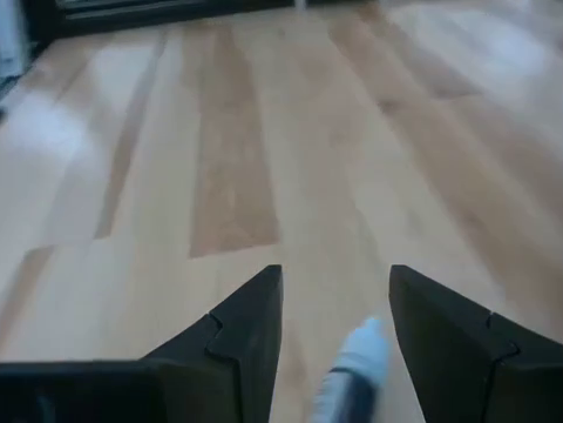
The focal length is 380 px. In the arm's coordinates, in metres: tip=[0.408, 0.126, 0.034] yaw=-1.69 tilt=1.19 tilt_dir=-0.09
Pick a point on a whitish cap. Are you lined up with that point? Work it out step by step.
Whitish cap: at (360, 346)
Where the gripper would land if lowered vertically: (335, 345)
Offset right in the image ≈ 0.008 m
Offset up in the image ≈ -0.002 m
Image right, in the arm's axes = (cos(yaw), sin(yaw)) = (cos(-1.69), sin(-1.69)) = (-0.119, -0.993)
Image up, in the arm's axes = (-sin(yaw), cos(yaw)) = (0.993, -0.119)
Move = offset right × image right + offset up × image up = 0.008 × (-0.119, -0.993) + (-0.002) × (0.993, -0.119) = (-0.003, -0.008) m
New position = tip + move = (0.408, 0.126) + (-0.003, -0.008) = (0.405, 0.118) m
Distance to move = √((-0.003)² + (-0.008)²) = 0.009 m
Lined up (within 0.02 m)? 0.009 < 0.02, so yes
